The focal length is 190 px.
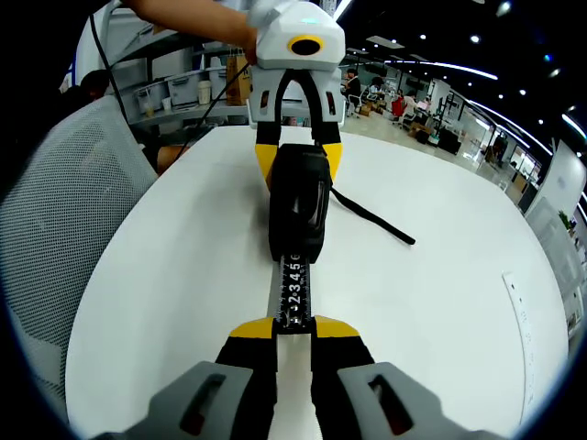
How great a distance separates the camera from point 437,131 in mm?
3372

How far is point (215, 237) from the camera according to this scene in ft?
0.62

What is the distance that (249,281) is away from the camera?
15.8 centimetres

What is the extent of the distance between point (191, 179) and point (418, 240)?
0.34 meters

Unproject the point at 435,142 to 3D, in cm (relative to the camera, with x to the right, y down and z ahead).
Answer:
(333.0, -200.1, 346.6)

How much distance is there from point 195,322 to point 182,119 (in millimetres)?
1100

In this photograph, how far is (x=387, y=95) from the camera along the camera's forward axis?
3.96 meters

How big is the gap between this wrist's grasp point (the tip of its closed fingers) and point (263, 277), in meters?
0.05

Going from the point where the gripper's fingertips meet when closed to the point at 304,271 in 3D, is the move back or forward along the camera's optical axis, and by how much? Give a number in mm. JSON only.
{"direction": "forward", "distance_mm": 19}

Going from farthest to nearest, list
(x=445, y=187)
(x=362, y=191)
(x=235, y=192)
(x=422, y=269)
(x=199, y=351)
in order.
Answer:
(x=445, y=187), (x=362, y=191), (x=235, y=192), (x=422, y=269), (x=199, y=351)

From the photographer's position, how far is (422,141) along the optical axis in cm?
353.4

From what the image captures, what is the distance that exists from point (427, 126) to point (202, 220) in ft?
17.40

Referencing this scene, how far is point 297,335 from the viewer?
0.13 meters

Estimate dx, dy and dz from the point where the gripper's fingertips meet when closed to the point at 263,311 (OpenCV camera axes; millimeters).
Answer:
(-30, 6, 15)

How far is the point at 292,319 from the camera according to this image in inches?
4.44

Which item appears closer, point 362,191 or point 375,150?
point 362,191

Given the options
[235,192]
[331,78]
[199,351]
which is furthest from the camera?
[235,192]

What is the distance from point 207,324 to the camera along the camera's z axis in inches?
4.94

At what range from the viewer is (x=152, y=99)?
2.817ft

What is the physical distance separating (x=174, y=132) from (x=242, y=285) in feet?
5.83

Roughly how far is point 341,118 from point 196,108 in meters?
1.02

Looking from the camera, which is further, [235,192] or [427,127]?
[427,127]

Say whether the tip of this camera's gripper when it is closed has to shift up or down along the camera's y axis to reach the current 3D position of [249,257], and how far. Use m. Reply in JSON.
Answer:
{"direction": "up", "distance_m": 0.032}

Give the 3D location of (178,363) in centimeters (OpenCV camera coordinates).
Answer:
(-8.9, 10.4, 9.7)

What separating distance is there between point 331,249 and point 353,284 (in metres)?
0.04

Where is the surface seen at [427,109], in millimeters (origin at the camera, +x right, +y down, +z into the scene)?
(3561, -3159, 3650)
